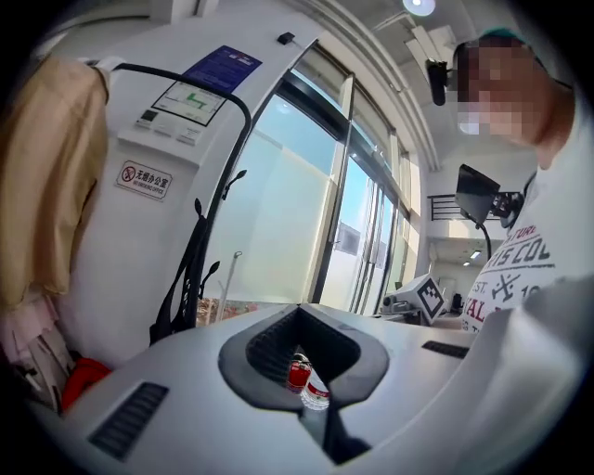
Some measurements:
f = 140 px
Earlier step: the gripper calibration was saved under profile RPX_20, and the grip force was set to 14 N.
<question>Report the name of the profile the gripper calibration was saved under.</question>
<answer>The gripper calibration was saved under profile RPX_20.</answer>
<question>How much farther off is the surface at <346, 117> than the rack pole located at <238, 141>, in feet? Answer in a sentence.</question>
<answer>It's 3.3 feet deeper.</answer>
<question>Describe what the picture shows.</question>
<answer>A fisheye view of a bright indoor space shows a pale surface with a dark-rimmed opening holding red and clear items, a person in a white printed T-shirt on the right, hanging clothes on the left, and tall windows behind.</answer>
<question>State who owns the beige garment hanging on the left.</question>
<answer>The photo can't show who owns the beige garment, so I can't tell.</answer>
